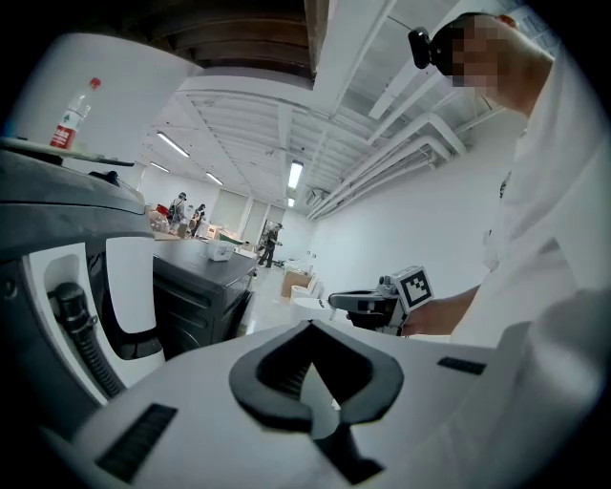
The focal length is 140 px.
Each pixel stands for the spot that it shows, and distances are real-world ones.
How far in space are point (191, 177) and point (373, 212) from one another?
5936mm

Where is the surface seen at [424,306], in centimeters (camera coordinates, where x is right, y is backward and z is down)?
(21.6, -21.2, 11.1)

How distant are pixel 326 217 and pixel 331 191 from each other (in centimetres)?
109.2

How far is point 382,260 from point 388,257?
92 mm

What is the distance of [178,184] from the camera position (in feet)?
13.162

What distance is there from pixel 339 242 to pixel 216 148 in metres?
3.753

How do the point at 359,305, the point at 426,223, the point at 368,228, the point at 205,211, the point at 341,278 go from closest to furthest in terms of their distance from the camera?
the point at 359,305 < the point at 426,223 < the point at 368,228 < the point at 341,278 < the point at 205,211

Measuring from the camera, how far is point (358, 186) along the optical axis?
2199 mm

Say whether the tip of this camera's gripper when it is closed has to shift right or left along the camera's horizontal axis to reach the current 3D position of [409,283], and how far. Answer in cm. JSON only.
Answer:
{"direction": "right", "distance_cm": 16.9}

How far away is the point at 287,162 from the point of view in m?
2.639

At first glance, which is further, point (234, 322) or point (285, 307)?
point (285, 307)

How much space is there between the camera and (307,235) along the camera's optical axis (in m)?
4.666

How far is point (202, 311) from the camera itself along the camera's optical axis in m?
0.438

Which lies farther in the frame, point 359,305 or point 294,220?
point 294,220

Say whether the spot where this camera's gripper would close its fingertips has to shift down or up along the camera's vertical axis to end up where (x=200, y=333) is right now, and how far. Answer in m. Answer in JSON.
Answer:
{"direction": "down", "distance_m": 0.294}

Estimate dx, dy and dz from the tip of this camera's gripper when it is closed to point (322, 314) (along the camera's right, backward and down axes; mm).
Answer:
(222, -2007, 1022)

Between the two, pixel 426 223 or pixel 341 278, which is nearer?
pixel 426 223

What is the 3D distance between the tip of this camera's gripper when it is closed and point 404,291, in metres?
0.192

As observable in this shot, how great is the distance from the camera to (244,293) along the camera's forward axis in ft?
2.363

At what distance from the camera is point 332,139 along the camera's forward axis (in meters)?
1.774

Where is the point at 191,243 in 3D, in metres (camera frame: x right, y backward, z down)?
(-0.739, -0.773, -0.019)

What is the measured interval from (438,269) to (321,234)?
3.609 metres

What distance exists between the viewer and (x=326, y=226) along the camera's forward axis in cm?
439.4

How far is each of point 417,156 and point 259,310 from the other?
10.128ft

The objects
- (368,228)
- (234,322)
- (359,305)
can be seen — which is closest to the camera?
(359,305)

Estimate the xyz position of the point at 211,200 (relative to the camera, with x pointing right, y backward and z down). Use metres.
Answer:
(-3.273, -4.265, -1.570)

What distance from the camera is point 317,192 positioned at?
362.6 centimetres
